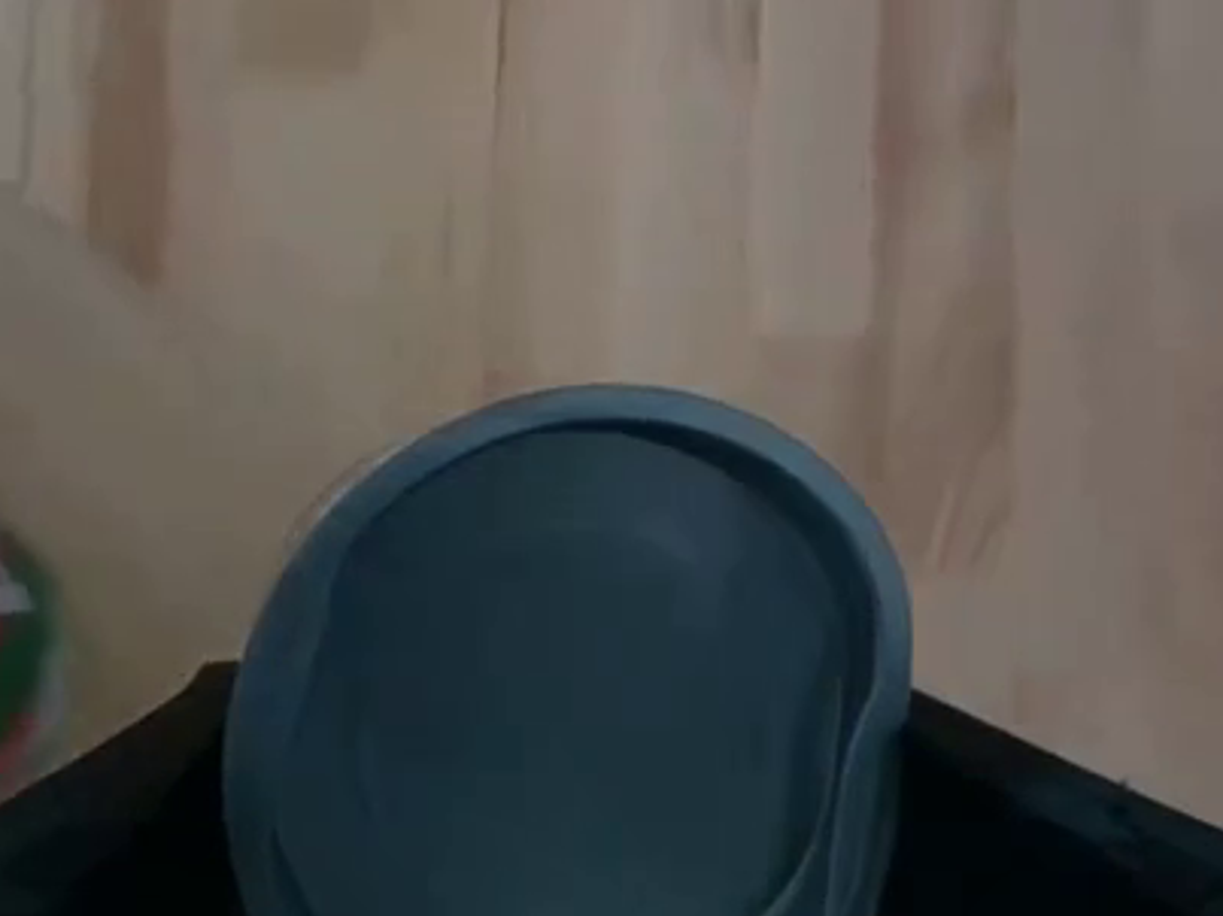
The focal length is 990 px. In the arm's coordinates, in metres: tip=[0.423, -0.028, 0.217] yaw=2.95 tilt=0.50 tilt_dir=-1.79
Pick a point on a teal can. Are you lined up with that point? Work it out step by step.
Teal can: at (565, 726)
Going straight down, the gripper lands at: (574, 723)
Gap right in the image: about -0.003 m
Gap up in the image: about 0.000 m
Image right, in the arm's axes = (cos(yaw), sin(yaw)) = (cos(2.95), sin(2.95)) = (-0.982, 0.190)
Image up, in the arm's axes = (-sin(yaw), cos(yaw)) = (-0.190, -0.982)
Move = gap right * image right + gap up * image up = -0.003 * (-0.982, 0.190) + 0.000 * (-0.190, -0.982) = (0.003, -0.001) m
Goal = tip + move = (0.423, -0.028) + (0.003, -0.001) = (0.426, -0.029) m
Length of the move = sqrt(0.003^2 + (-0.001)^2) = 0.003 m
Lined up (within 0.02 m)? 0.003 < 0.02, so yes
